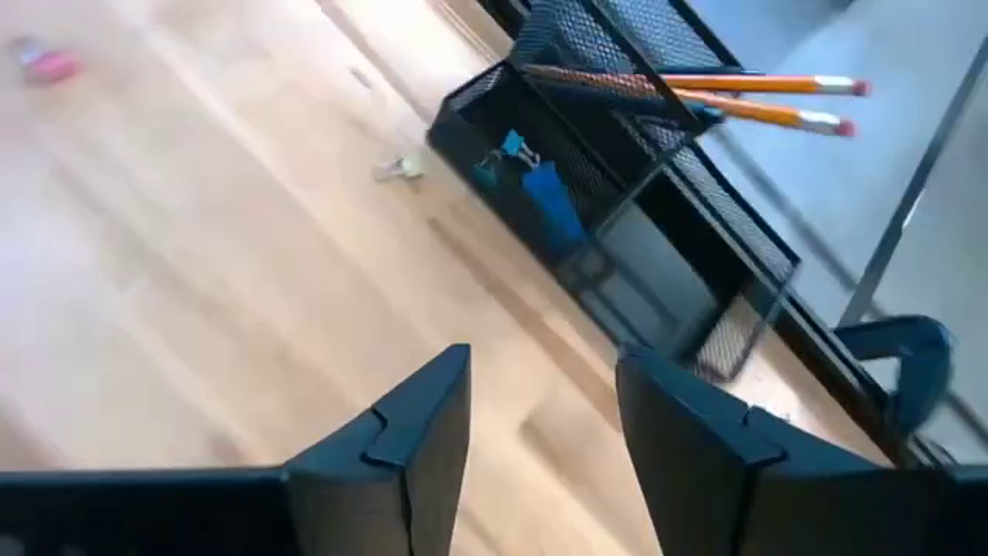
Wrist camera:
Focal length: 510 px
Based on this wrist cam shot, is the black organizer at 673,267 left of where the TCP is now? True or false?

False.

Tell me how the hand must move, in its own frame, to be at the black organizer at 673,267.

9.7 cm right, 5.0 cm down and 20.8 cm forward.

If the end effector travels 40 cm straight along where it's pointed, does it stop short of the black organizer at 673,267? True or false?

False.

